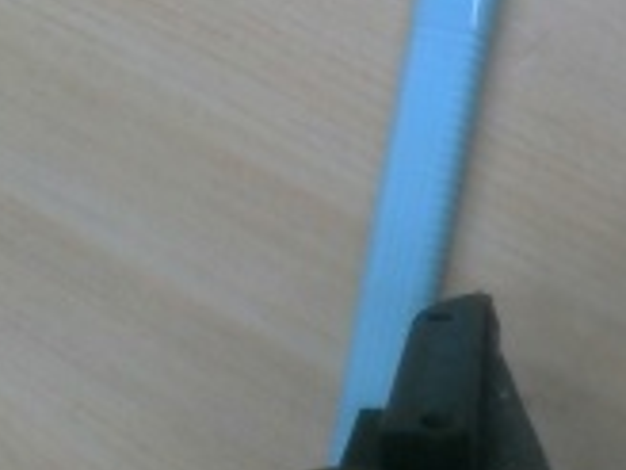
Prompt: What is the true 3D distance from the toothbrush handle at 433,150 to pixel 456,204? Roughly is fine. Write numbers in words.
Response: one centimetre

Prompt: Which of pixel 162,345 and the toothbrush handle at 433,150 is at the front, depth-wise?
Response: the toothbrush handle at 433,150

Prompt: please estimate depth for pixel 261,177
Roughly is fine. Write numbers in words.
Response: fifteen centimetres

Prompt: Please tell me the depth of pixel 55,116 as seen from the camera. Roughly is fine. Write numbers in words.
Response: seventeen centimetres

